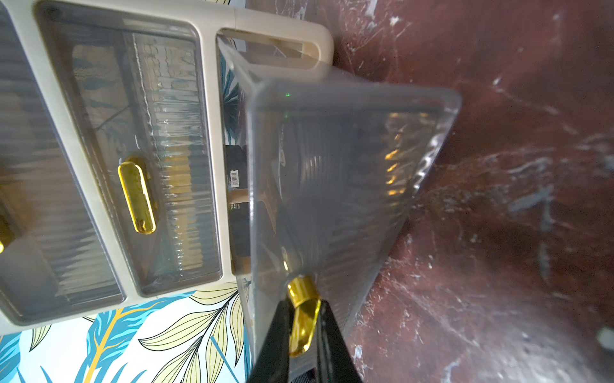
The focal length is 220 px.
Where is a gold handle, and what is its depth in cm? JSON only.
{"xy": [131, 170], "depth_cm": 14.4}
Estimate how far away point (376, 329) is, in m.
0.151
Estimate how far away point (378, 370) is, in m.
0.154
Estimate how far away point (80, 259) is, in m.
0.169
